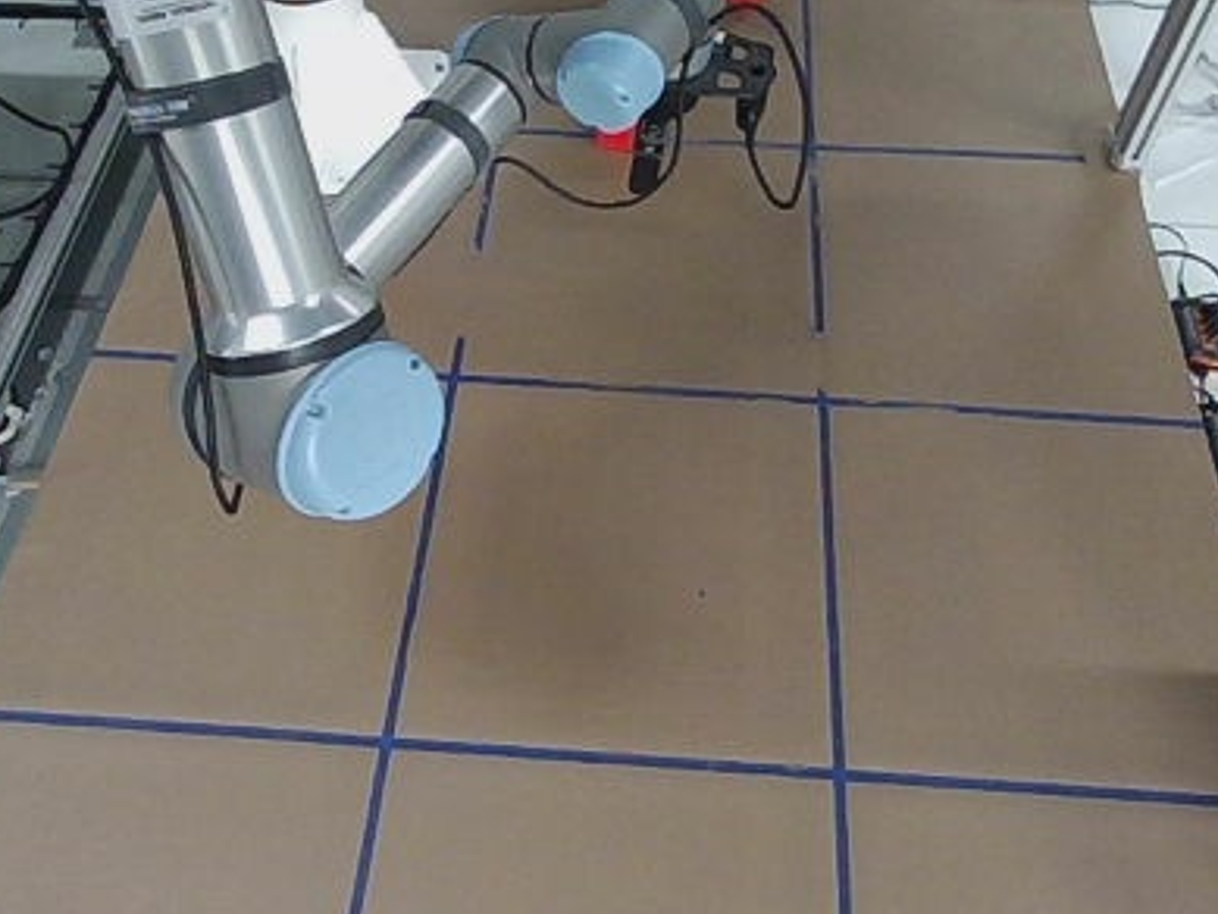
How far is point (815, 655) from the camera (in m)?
1.07
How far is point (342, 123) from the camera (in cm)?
129.7
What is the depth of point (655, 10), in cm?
90.9
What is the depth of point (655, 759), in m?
1.01
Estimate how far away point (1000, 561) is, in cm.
112.9
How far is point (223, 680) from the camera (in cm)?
106.0
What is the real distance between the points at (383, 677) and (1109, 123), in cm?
111.7
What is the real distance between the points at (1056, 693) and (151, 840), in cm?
80.5
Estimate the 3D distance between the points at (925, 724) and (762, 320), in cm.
48.3
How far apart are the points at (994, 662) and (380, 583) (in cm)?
58.2
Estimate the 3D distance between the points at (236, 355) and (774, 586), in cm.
60.5
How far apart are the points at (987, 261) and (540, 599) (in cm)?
67.3
